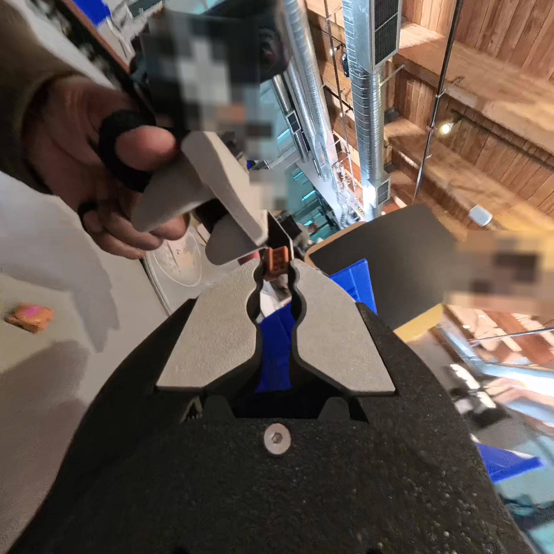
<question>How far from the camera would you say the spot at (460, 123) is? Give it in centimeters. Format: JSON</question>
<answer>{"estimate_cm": 294.7}</answer>
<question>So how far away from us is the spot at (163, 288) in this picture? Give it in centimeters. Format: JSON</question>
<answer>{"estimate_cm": 29.0}</answer>
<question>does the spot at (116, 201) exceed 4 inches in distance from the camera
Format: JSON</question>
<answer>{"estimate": true}</answer>
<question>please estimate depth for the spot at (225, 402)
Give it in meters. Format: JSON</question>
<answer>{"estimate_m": 0.059}</answer>
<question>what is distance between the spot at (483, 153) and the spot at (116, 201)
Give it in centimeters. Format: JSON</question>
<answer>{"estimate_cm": 415.0}</answer>
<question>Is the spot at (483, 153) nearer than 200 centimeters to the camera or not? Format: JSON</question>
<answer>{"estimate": false}</answer>
